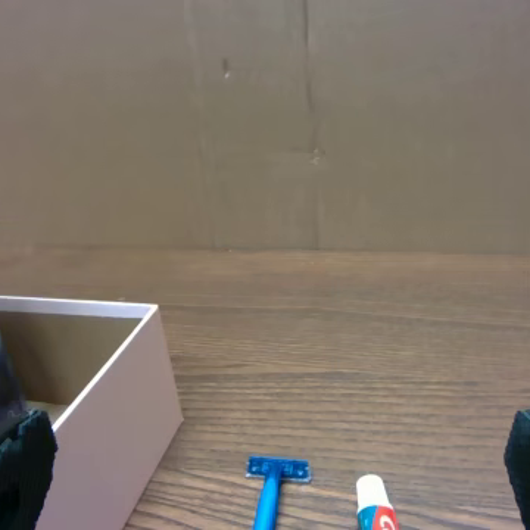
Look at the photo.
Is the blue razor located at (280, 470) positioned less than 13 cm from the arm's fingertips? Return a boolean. False
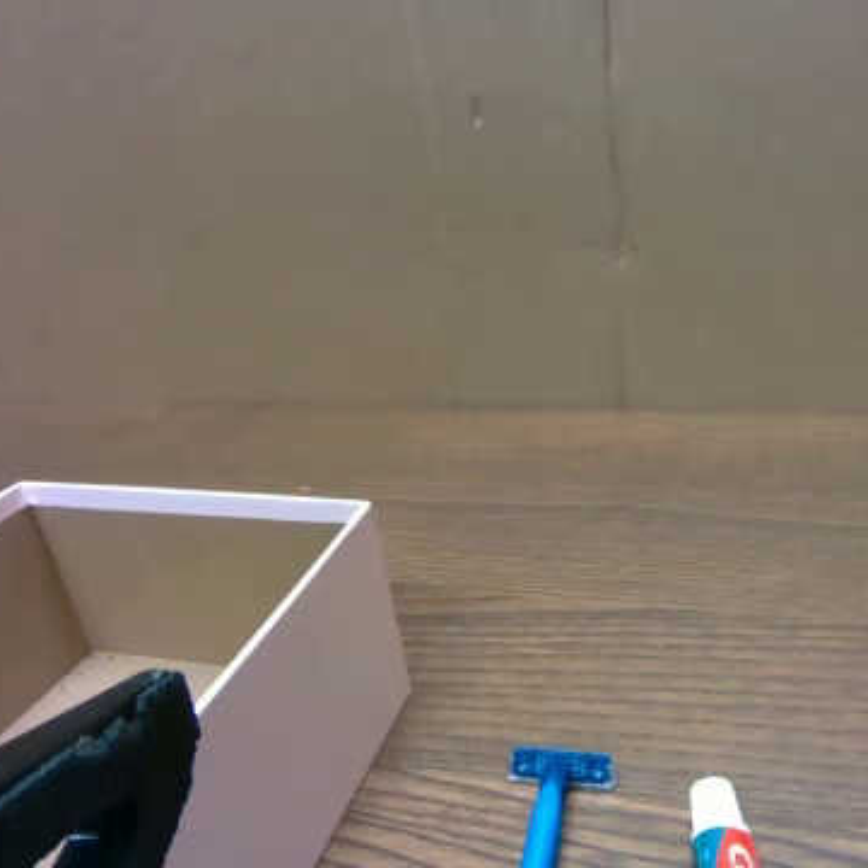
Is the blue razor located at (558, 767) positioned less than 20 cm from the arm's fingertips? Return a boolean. False
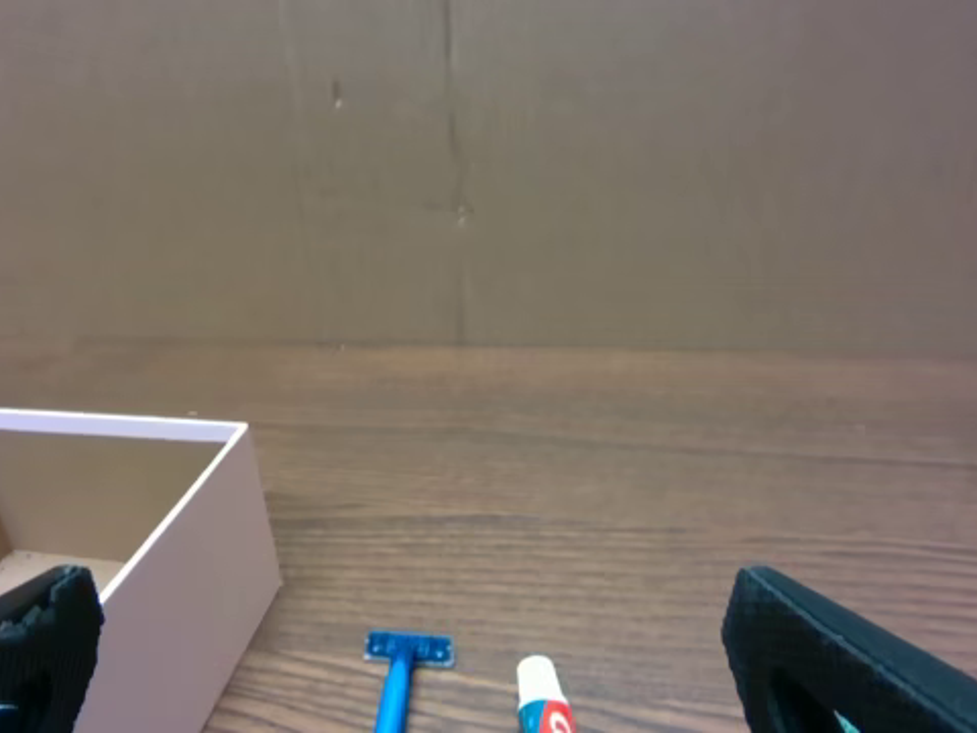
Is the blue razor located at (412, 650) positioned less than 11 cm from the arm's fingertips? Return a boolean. False
